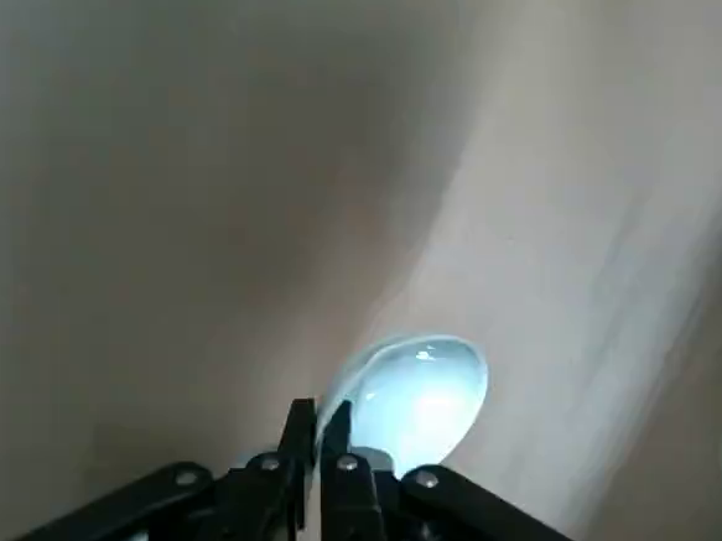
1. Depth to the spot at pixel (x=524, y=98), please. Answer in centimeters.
32.7 cm.
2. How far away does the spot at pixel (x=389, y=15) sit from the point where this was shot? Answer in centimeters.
26.5 cm.
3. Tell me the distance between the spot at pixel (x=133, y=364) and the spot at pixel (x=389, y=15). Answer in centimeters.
24.1 cm.
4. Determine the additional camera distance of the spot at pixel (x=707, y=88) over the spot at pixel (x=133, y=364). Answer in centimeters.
14.8 cm.
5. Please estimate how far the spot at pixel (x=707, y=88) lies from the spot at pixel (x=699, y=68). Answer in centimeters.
2.4 cm.
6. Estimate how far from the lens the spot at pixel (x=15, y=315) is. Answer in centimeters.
23.0 cm.
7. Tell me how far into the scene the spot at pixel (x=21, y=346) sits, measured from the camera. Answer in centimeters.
23.6 cm.
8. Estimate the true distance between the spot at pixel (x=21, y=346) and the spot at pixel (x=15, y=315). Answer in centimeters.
1.7 cm.
